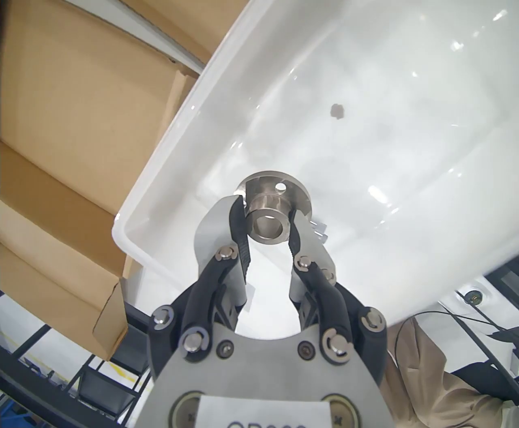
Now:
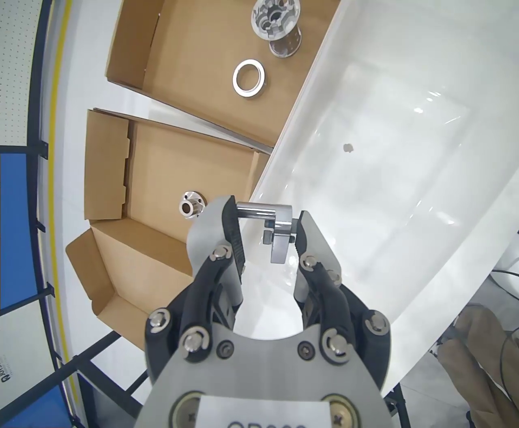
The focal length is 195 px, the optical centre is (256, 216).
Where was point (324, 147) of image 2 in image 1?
[303, 100]
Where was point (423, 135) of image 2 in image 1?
[433, 125]
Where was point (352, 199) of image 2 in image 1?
[319, 185]
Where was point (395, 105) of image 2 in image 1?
[418, 67]
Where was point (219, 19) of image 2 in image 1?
out of view
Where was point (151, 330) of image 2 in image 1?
on the gripper
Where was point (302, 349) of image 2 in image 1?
on the gripper
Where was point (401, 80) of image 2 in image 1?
[438, 32]
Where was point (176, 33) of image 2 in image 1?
out of view
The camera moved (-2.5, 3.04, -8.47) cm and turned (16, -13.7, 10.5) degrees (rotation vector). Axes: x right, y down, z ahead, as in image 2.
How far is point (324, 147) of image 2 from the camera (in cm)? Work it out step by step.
Same point in image 1: (303, 100)
Lens distortion: small
Without the rotation = (303, 100) rotated by (-16, 13.7, -10.5) degrees = (330, 149)
Parallax in x = 330 - 324 = 6 px, too small to triangulate
Estimated depth ≈ 26.3 cm
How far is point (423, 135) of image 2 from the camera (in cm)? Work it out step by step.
Same point in image 1: (433, 125)
Lens distortion: too large to triangulate
Estimated depth ≈ 22.5 cm
